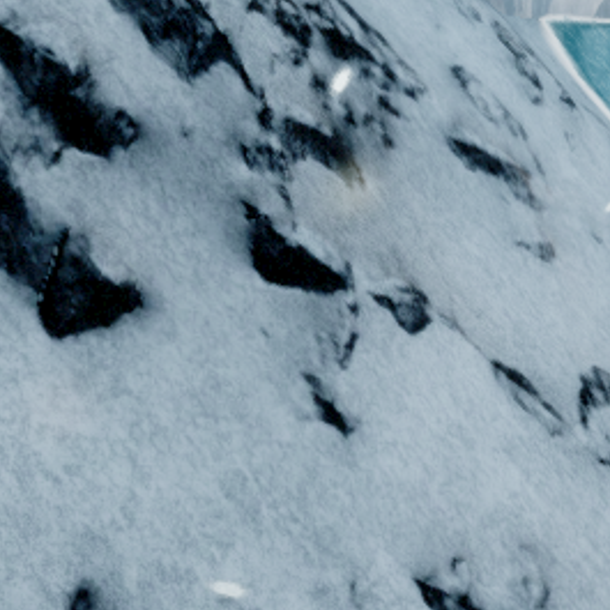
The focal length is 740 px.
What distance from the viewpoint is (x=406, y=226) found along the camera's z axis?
5.79 metres

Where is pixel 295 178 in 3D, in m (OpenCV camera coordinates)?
(-0.09, -0.85, 4.89)

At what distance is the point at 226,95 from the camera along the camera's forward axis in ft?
15.6

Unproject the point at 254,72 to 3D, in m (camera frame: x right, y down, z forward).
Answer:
(-0.37, -1.61, 5.02)

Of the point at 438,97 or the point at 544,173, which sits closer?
the point at 438,97

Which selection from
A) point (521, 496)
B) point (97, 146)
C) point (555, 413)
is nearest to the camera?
point (97, 146)

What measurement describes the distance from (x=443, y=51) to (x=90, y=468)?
22.2ft

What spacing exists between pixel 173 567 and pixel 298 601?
2.19ft

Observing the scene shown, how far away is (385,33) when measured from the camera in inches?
293

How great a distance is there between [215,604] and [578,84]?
1235cm

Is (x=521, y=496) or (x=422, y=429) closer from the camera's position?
(x=422, y=429)

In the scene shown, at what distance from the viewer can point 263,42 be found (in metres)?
5.24

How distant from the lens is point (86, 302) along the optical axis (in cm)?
353

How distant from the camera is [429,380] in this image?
4961 mm

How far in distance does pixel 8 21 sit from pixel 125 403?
7.21 ft

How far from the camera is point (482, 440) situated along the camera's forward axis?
198 inches

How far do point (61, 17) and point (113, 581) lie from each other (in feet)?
10.1

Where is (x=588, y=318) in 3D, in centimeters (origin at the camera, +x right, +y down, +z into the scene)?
(264, 12, 735)

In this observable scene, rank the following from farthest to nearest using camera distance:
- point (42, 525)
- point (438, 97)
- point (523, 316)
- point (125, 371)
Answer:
point (438, 97), point (523, 316), point (125, 371), point (42, 525)

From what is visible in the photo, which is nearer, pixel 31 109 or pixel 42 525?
pixel 42 525

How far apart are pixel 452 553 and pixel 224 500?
1.51m

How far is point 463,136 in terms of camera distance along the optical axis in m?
7.36

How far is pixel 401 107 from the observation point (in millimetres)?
6704
